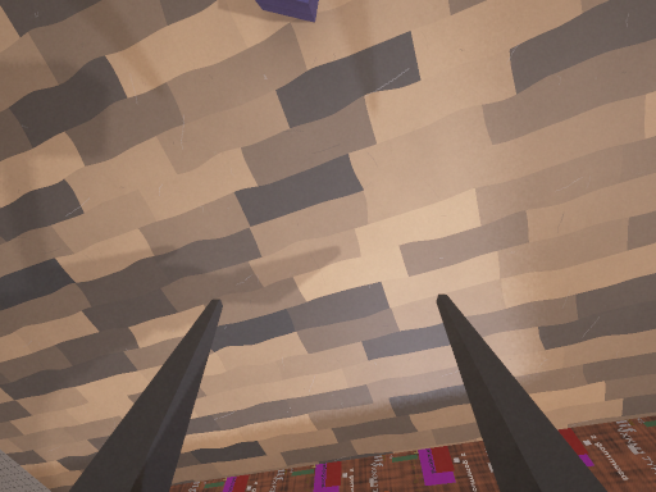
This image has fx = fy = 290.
> camera distance: the point at <191, 249> less than the point at <228, 479>?
a. Yes
b. No
a
> Estimate the extra distance from the camera to the point at <263, 314> compared with the point at <360, 86>.
a. 73 millimetres
b. 37 millimetres
a
> Q: distance between the point at <263, 314> and the point at <360, 86>?
a. 331 millimetres
b. 184 millimetres
b
> camera to the point at <581, 329> distance pls
a. 227 millimetres
b. 128 millimetres
a
> How far is the point at <404, 14> away from the point at <191, 249>?
a. 205 millimetres
b. 106 millimetres
a
> Give me the range from the camera to the point at <387, 173>.
a. 468 millimetres
b. 298 millimetres
c. 189 millimetres
c
> So how far away from us is the point at <404, 14> in this picture?
a. 618 millimetres
b. 155 millimetres
c. 310 millimetres
b
